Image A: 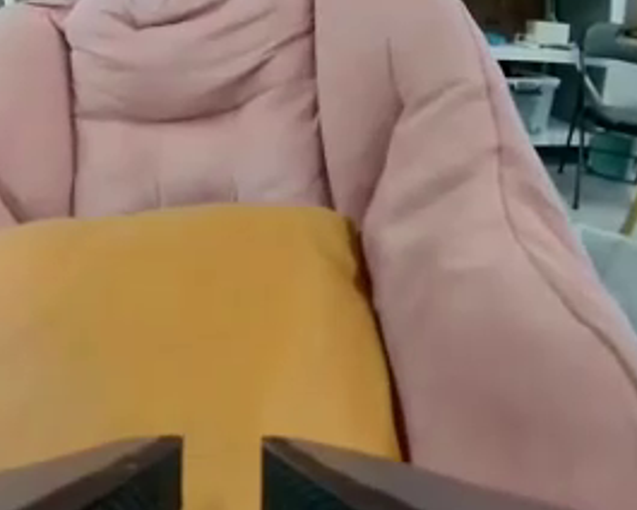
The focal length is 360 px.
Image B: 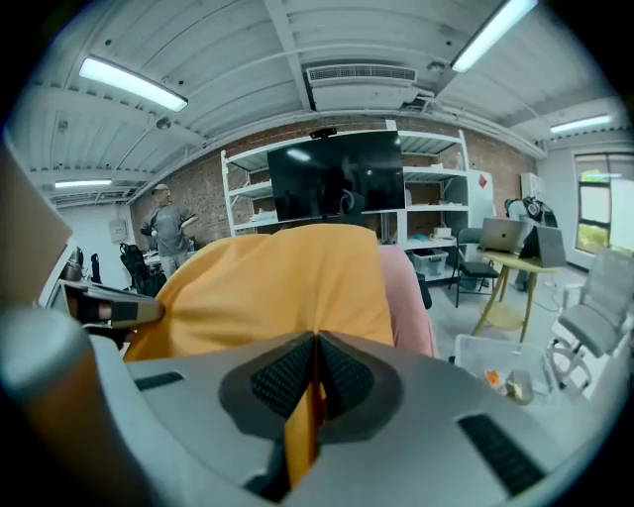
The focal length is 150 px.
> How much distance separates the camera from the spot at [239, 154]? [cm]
139.0cm.
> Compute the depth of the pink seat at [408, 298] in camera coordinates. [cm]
30.8cm.
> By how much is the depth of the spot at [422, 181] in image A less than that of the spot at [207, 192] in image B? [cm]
187.1cm.
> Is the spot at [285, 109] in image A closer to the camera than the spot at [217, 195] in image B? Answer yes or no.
Yes.
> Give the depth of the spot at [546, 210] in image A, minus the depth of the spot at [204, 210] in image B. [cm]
-199.5cm.
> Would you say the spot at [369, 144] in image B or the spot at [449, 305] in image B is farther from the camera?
The spot at [449, 305] in image B.
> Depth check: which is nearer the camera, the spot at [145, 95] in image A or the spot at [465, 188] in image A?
The spot at [465, 188] in image A.
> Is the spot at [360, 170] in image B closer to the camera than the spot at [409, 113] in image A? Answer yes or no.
No.
